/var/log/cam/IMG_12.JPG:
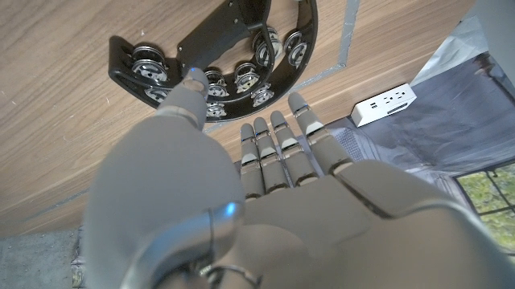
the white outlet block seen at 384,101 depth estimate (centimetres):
49.4
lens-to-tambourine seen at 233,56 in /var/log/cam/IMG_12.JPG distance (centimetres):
25.5
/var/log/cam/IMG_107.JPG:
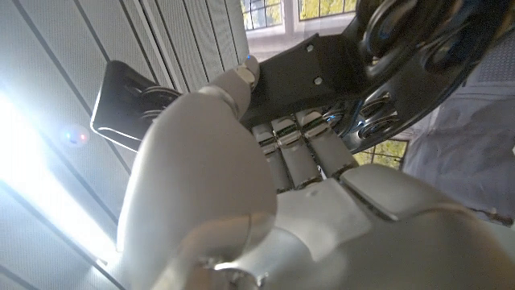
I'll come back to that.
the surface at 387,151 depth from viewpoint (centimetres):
59.4
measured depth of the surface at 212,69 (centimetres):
152.4
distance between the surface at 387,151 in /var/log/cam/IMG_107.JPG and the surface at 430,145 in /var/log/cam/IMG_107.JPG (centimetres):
10.2
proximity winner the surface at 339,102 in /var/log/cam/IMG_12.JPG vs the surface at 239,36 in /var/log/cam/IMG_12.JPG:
surface at 239,36 in /var/log/cam/IMG_12.JPG
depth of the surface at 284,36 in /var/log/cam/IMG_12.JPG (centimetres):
25.0
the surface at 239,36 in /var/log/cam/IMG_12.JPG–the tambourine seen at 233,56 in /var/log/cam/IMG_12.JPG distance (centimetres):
7.5
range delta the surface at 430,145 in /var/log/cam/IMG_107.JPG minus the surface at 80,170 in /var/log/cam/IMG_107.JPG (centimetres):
-48.1
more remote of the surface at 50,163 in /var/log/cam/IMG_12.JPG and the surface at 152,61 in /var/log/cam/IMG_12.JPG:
surface at 50,163 in /var/log/cam/IMG_12.JPG
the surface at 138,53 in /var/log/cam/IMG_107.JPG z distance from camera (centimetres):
112.1
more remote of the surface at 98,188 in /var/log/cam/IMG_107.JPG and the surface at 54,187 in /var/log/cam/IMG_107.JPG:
surface at 98,188 in /var/log/cam/IMG_107.JPG
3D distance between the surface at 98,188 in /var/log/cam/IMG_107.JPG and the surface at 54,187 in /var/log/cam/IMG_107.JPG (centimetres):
19.2
